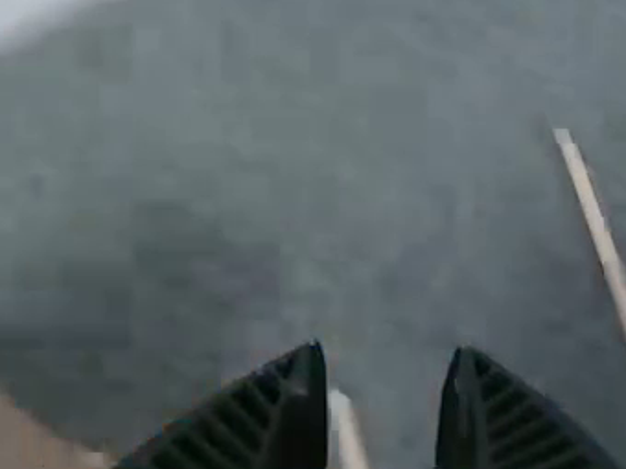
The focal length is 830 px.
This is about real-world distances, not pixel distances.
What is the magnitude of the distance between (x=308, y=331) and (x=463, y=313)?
61 mm

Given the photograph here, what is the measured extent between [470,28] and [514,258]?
132 mm

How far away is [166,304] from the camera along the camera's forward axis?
348 mm

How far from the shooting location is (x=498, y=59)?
38.3 cm

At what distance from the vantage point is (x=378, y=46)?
0.402 metres

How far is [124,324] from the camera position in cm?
34.6

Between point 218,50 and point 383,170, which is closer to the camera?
point 383,170

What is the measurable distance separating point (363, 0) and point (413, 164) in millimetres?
110

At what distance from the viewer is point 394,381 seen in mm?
308

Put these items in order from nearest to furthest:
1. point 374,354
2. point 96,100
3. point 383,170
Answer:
1. point 374,354
2. point 383,170
3. point 96,100

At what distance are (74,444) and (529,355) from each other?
0.172 meters

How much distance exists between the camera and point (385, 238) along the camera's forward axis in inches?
13.48

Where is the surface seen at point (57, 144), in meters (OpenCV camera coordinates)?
(-0.120, -0.043, 0.405)

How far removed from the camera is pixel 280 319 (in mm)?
333

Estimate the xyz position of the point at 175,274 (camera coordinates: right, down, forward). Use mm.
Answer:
(-57, 17, 355)

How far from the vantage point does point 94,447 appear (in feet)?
1.048

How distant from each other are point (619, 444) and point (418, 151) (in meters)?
0.149

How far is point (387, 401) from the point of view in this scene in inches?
12.00

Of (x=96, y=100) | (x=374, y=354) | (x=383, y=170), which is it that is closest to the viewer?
(x=374, y=354)

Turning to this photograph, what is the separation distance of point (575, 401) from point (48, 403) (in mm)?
198

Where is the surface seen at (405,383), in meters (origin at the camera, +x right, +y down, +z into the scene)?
(0.034, 0.055, 0.307)

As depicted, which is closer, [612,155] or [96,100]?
[612,155]

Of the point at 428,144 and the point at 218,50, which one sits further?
the point at 218,50
